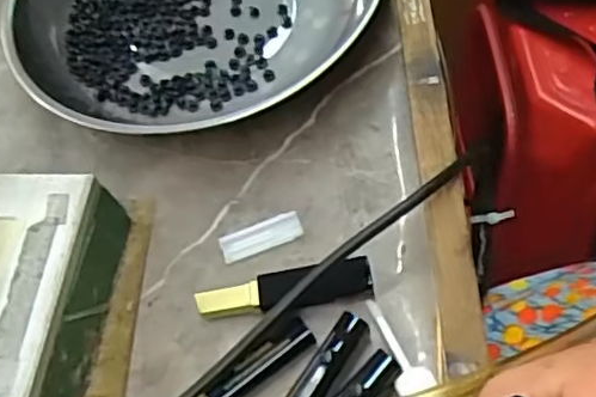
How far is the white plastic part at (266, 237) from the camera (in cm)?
36.9
